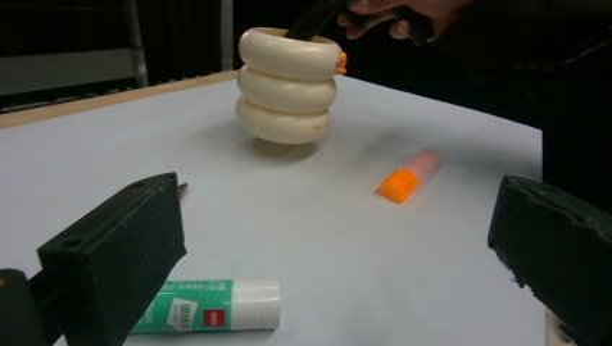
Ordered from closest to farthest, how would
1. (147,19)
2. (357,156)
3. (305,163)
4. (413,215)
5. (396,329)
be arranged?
(396,329), (413,215), (305,163), (357,156), (147,19)

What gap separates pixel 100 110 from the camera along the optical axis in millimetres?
399

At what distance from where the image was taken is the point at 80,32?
5.200ft

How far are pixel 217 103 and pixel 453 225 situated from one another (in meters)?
0.359

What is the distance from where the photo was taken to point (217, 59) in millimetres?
2701

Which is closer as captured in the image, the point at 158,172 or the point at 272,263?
the point at 272,263

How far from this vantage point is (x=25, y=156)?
29.1 centimetres

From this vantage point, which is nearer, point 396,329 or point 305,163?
point 396,329

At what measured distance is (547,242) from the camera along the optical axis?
68 millimetres

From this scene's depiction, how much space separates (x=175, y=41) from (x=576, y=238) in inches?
104.87

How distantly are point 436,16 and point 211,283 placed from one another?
30.4cm

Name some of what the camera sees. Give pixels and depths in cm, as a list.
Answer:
- glue stick [210, 315]: 15.8 cm

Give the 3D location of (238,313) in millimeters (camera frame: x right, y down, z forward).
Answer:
(-34, 72, 160)

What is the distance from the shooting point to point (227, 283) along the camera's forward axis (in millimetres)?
167

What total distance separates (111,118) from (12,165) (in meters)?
0.123

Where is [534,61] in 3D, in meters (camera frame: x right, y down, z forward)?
(0.224, -0.110, 0.304)

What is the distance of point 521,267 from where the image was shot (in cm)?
7.5

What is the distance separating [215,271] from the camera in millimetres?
204
